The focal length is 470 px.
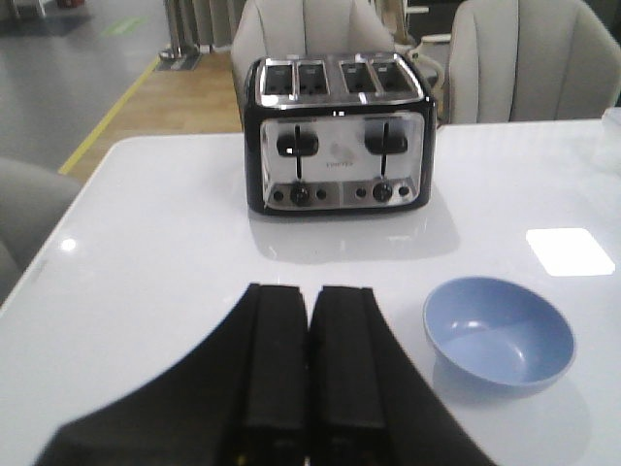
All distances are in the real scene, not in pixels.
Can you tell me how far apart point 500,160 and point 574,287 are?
0.311 meters

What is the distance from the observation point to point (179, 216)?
0.705 metres

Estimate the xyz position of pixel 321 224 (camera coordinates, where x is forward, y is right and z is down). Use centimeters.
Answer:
(67.9, 1.5, 1.9)

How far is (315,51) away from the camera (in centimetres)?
149.6

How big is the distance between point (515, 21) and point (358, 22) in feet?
1.435

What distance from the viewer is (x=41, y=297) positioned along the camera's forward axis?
57.4 centimetres

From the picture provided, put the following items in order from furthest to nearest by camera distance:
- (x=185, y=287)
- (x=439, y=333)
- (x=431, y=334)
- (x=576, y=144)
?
(x=576, y=144)
(x=185, y=287)
(x=439, y=333)
(x=431, y=334)

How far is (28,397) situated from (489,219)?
1.953ft

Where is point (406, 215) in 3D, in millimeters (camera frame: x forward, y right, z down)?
(696, 139, 5)

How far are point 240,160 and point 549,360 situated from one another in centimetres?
57.4

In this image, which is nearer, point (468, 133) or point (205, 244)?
point (205, 244)

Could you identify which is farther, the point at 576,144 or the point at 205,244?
the point at 576,144

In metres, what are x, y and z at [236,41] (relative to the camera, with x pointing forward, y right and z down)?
(1.360, -0.213, -0.484)

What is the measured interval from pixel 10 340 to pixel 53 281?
0.093 m

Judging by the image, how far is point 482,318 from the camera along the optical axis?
1.669ft

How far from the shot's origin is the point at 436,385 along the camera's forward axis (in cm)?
46.2

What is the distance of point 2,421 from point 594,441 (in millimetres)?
530

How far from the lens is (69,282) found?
59.3 cm

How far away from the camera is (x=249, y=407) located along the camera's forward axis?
7.6cm

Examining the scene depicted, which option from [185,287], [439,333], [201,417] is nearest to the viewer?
[201,417]

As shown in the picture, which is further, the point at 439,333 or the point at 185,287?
the point at 185,287

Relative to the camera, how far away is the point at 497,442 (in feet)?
1.361

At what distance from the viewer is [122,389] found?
467mm
